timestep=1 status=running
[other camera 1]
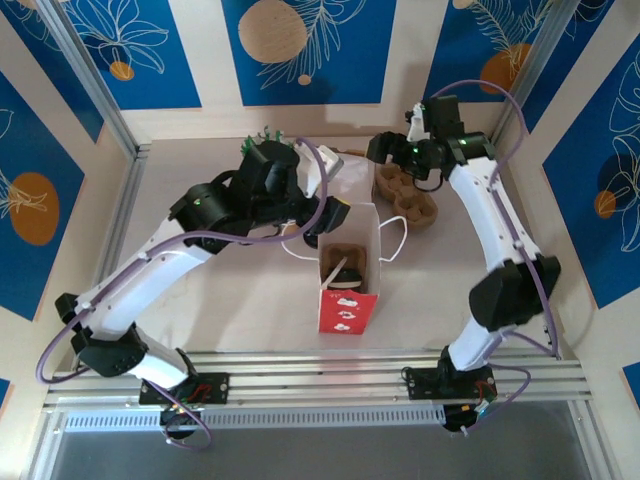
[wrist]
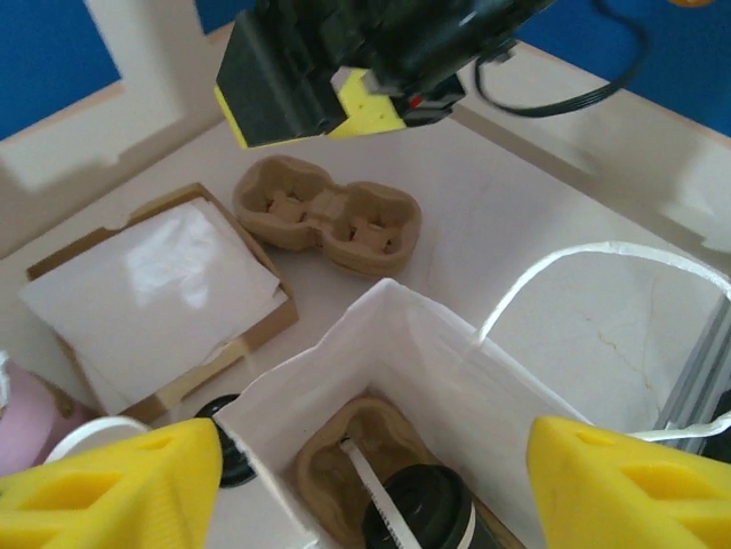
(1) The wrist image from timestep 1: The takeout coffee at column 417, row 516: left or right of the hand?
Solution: right
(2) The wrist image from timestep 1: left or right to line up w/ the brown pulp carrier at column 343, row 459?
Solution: left
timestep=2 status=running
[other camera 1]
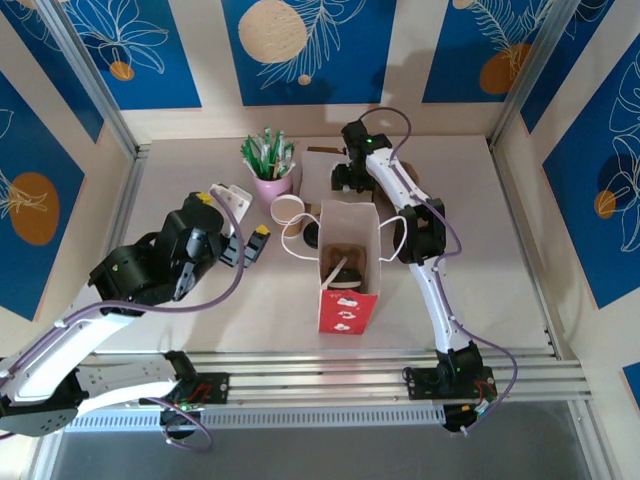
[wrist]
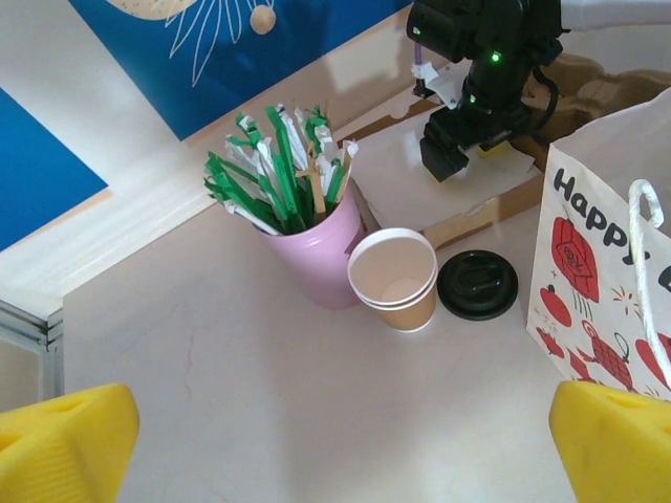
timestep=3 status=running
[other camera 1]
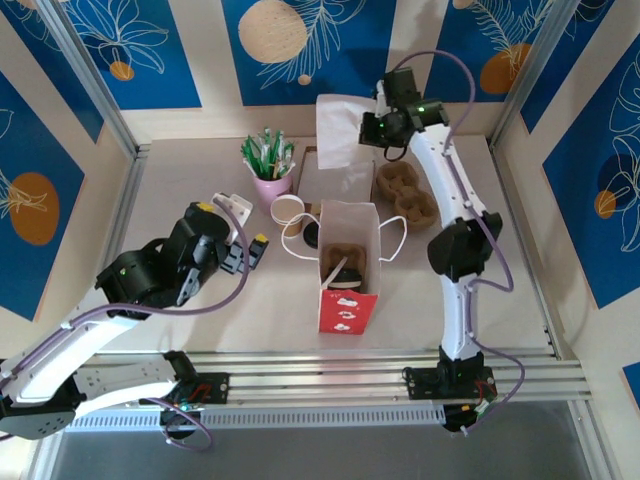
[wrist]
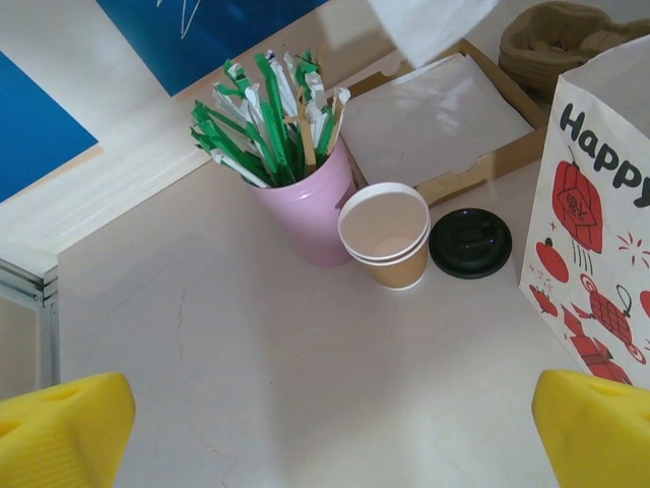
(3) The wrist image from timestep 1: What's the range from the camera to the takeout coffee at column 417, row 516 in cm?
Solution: 31.3
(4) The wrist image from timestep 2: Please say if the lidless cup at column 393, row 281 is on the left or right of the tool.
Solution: right
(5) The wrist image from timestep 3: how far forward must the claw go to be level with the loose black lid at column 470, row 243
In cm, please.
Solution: 32.4
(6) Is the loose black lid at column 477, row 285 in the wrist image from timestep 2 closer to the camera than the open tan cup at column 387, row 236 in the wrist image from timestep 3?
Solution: no
